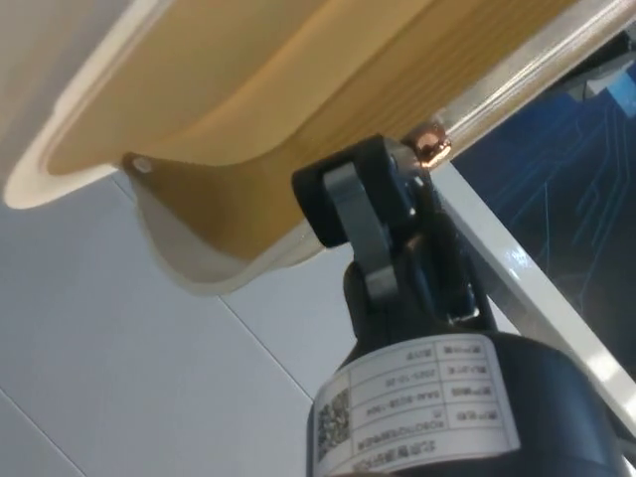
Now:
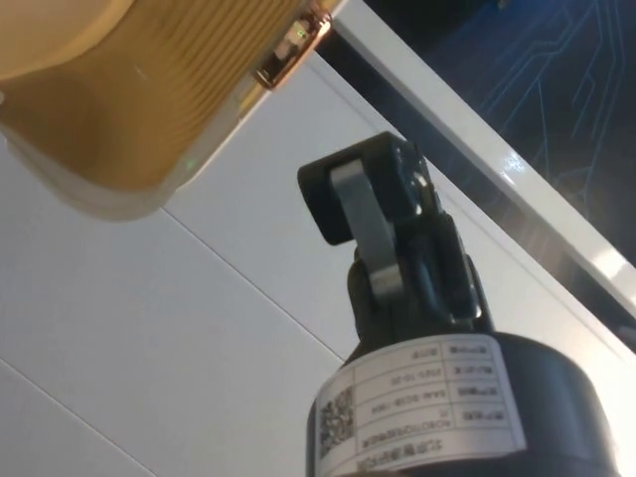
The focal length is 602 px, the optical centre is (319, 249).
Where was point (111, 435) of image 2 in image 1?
out of view
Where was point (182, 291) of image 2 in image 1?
[196, 346]
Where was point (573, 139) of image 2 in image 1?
[574, 244]
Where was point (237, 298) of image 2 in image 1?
[248, 359]
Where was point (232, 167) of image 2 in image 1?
hidden
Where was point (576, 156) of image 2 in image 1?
[576, 261]
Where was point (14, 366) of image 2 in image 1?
[18, 400]
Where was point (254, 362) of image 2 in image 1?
[256, 426]
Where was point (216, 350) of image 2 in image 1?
[220, 409]
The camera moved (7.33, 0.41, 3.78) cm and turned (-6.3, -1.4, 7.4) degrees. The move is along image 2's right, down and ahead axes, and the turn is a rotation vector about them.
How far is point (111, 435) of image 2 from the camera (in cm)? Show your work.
Match in image 1: out of view, so can't triangulate
Depth ≈ 121.4 cm
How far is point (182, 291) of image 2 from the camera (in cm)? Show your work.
Match in image 1: (196, 346)
Lens distortion: small
With the camera's turn undone = (196, 346) rotated by (6.3, 1.4, -7.4) degrees = (222, 293)
Parallax in x = 222 - 182 = 40 px
Pixels from centre = 222 - 319 = -97 px
Depth = (focal length × move right - pixels from centre × move ahead) / parallax = (602 × 7.33 - (-97) × 3.78) / 40 = (4412.66 - (-366.66)) / 40 = 4779.32 / 40 = 119.5 cm
